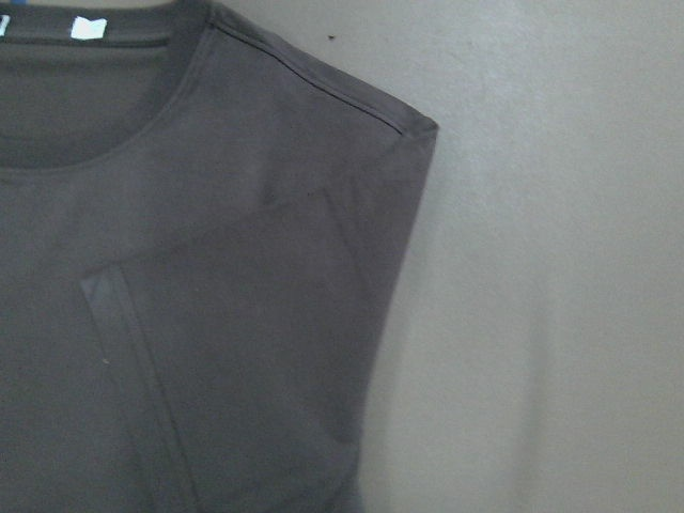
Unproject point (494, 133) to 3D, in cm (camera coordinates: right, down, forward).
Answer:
(8.1, -6.6, 26.7)

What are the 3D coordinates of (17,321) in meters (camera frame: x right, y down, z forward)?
(-0.174, 0.035, 0.264)

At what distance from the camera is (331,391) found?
25.1cm

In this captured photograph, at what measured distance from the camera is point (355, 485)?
0.797 ft

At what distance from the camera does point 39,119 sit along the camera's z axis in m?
0.279

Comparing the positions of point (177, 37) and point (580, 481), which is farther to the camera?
point (177, 37)

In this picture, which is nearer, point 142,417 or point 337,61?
point 142,417

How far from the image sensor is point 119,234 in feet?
0.878

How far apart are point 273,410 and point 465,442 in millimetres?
97

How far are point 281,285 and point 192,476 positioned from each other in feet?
0.343

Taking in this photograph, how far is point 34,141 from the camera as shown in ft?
0.907

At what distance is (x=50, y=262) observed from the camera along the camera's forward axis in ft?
0.877

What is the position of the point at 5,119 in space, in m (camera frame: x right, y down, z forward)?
(-0.192, -0.077, 0.280)

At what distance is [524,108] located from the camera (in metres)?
0.268

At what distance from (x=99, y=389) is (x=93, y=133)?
0.140m

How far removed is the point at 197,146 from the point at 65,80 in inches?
3.47

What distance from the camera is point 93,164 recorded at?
0.898 feet

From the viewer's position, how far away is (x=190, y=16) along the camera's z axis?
0.280 m

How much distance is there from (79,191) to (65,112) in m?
0.048

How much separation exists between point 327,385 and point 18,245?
0.606ft
